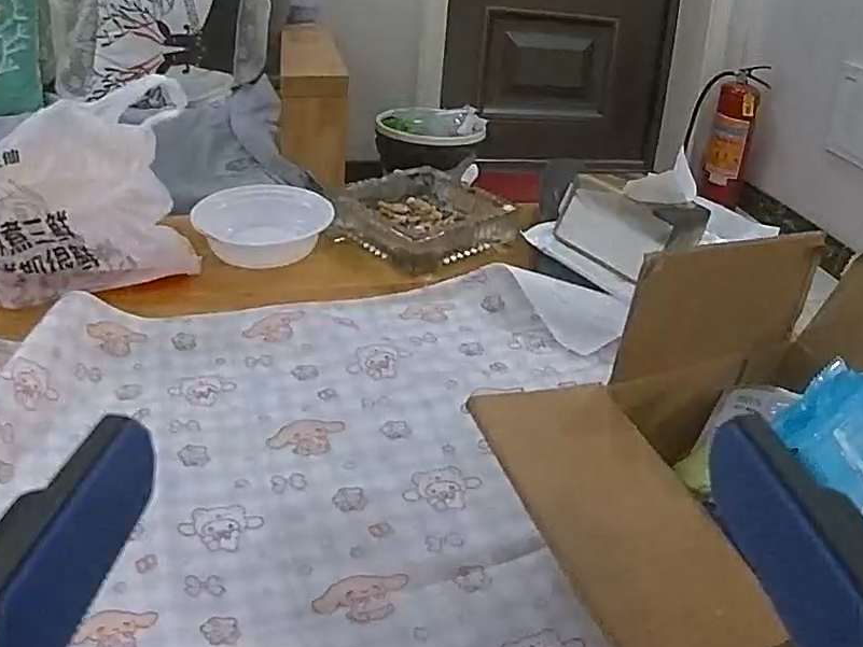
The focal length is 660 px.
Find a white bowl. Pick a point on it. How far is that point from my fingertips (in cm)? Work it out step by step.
Where the fingertips would meet: pixel (431, 399), depth ~ 13.1 cm
White bowl: pixel (259, 224), depth ~ 63.3 cm
Forward = object depth - fingertip depth = 63.3 - 13.1 = 50.2 cm
Right of the fingertips ~ -17.0 cm
Down from the fingertips ~ -3.7 cm
Total distance = sqrt(forward**2 + right**2 + down**2) = sqrt(50.2**2 + (-17.0)**2 + (-3.7)**2) = 53.1 cm
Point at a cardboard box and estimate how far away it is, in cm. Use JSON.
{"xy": [678, 603], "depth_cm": 18.3}
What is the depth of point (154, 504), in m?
0.34
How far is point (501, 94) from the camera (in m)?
2.21
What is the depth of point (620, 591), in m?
0.19
